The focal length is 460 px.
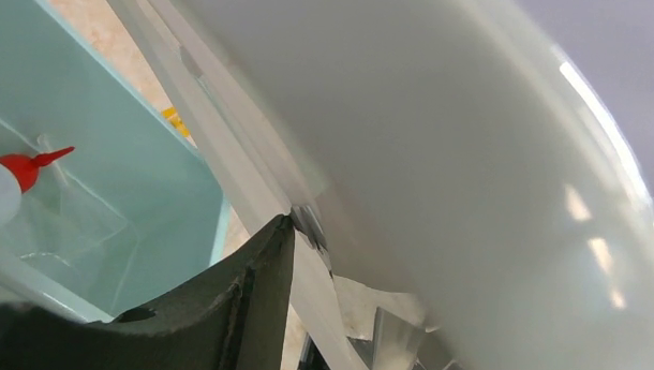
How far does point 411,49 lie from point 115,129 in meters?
0.345

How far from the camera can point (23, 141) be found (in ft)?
1.231

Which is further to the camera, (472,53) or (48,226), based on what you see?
(48,226)

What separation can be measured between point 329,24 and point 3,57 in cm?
37.2

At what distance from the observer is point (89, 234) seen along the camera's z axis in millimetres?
395

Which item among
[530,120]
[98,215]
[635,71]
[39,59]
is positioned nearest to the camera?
[530,120]

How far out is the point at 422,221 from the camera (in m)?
0.079

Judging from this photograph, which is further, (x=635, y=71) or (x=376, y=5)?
(x=635, y=71)

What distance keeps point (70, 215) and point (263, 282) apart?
36.0cm

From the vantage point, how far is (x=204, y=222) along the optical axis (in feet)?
1.285

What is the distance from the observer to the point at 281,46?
0.284 feet

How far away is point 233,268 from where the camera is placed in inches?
3.70

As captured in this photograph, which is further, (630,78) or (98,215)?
(630,78)

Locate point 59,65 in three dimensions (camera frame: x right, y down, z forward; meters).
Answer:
(-0.202, -0.090, 0.357)

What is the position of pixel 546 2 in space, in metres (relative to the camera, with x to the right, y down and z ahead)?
(0.375, -0.312, 0.752)

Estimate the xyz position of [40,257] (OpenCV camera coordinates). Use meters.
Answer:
(-0.232, 0.059, 0.391)

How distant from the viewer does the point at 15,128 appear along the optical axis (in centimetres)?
37.3

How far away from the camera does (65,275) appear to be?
1.300 ft

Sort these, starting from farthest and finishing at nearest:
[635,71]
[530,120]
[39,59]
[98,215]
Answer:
[635,71], [98,215], [39,59], [530,120]

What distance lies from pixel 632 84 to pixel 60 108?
0.896m

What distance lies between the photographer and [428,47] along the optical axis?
7.8 cm

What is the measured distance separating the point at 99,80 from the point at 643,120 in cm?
91.8

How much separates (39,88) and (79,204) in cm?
9.5
